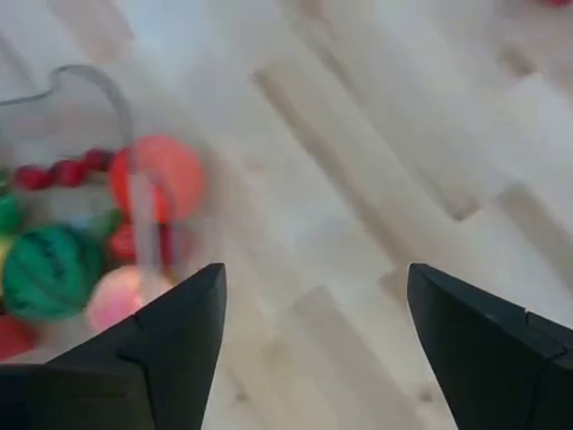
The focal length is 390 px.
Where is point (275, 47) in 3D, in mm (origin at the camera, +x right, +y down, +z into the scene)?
(-7, -110, 255)

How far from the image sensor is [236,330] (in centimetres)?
26.4

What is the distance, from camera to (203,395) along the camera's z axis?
0.09 meters

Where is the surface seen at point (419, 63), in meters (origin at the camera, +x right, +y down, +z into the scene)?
(0.081, -0.092, 0.235)

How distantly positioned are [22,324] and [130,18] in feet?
0.78

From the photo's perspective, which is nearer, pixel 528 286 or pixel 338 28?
pixel 528 286

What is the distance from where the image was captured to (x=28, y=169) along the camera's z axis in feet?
0.95

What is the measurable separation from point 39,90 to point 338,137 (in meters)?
0.23

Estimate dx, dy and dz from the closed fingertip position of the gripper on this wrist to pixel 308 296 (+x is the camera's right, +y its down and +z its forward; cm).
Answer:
(0.3, 3.5, 14.3)

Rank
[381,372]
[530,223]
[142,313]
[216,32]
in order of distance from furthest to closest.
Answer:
[216,32], [381,372], [530,223], [142,313]

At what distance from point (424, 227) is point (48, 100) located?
288 millimetres

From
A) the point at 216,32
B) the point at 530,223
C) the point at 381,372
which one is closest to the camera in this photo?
the point at 530,223

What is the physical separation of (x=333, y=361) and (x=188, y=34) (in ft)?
0.79

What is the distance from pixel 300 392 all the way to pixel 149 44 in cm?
26.1

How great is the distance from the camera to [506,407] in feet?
0.22

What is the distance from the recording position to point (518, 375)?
0.06 metres

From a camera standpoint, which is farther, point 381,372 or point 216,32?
point 216,32

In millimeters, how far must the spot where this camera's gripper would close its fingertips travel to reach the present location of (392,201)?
143

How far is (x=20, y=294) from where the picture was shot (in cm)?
23.2

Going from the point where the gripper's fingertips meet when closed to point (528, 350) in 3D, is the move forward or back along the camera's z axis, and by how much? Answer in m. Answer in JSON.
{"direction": "back", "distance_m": 0.047}

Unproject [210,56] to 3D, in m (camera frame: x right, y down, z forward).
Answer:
(-0.052, -0.108, 0.266)

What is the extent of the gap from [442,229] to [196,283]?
0.18 m

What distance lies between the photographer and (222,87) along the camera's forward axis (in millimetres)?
264

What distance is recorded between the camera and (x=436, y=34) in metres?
0.23

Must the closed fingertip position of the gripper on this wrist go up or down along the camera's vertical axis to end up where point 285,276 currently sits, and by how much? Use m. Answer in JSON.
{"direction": "down", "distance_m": 0.022}

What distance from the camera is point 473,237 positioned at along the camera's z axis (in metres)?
0.23
